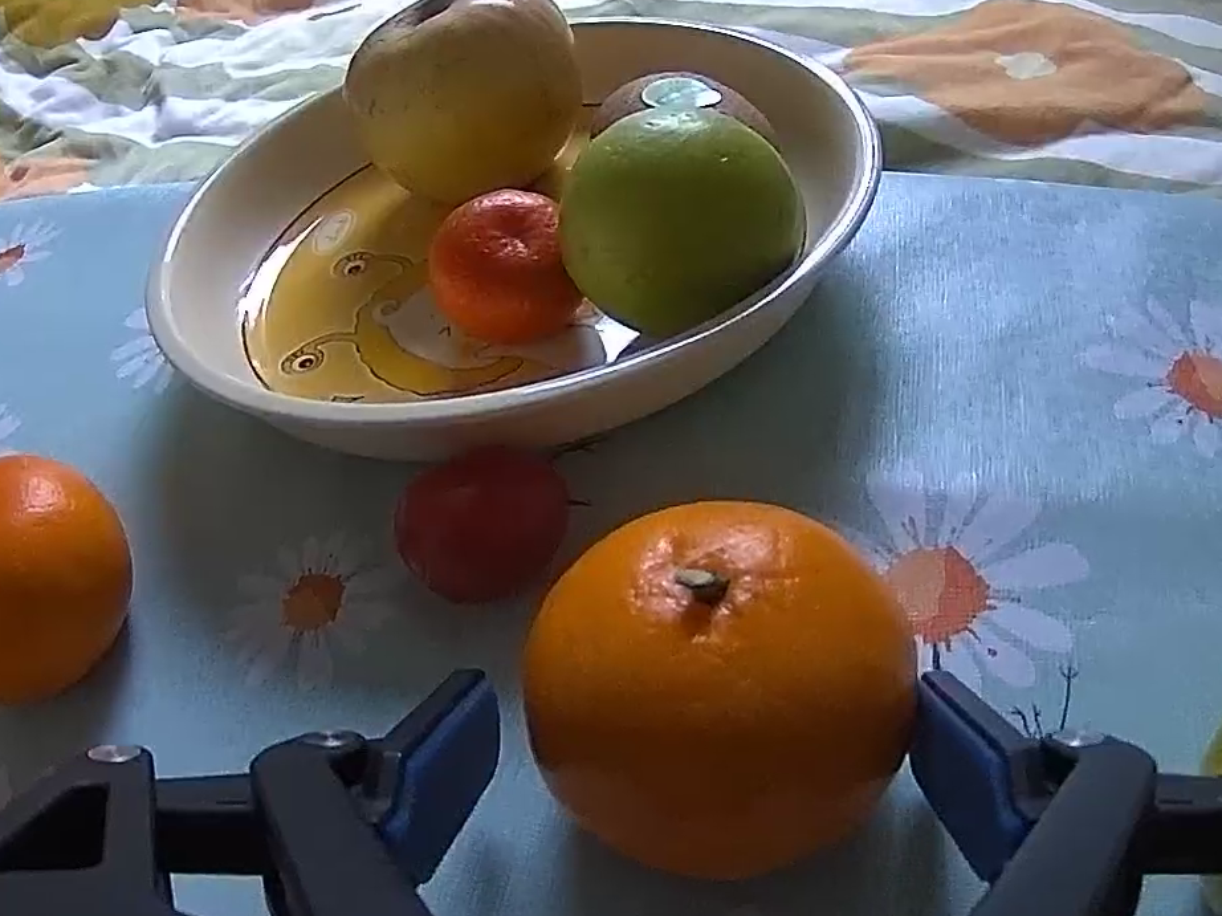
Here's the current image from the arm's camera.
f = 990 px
1. With the gripper fingers opening to 3 centimeters, is the large orange at (716, 672) too wide to fit between them?
1) Yes
2) No
1
2. to bring the large orange at (716, 672) to the cream bowl at (207, 260), closer to camera or farther from camera?
1) farther
2) closer
1
3. Which horizontal direction in the frame leads the cream bowl at (207, 260) to the large orange at (716, 672)?
1) right
2) left
1
